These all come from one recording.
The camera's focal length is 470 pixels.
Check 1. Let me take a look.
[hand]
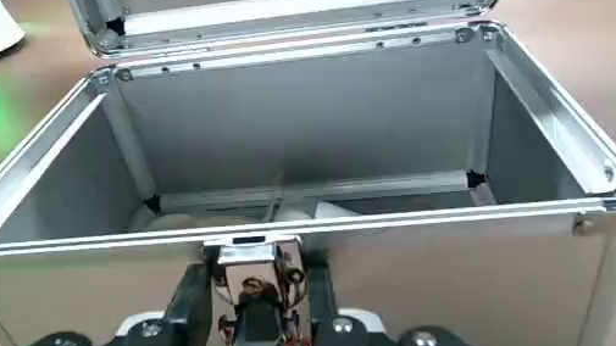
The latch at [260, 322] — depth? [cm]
14.5
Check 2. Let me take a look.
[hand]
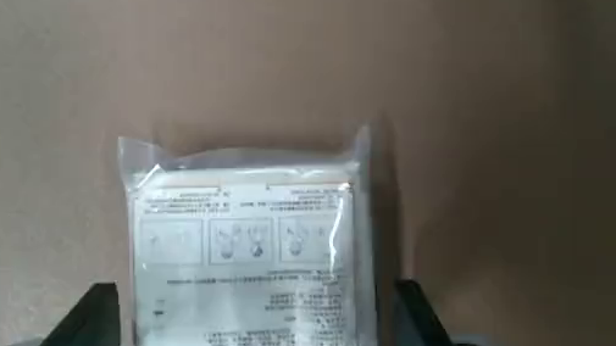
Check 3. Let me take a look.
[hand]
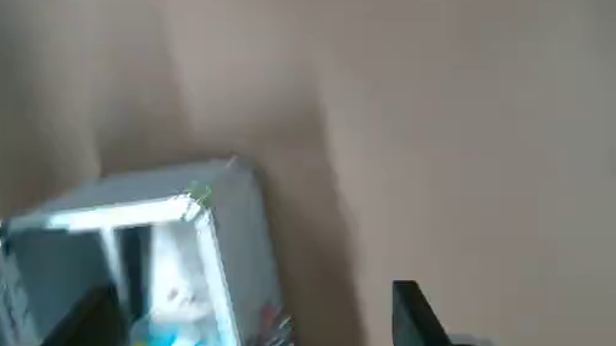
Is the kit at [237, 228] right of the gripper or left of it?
left
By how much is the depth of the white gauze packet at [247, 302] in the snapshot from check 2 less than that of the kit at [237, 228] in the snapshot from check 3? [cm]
19.4
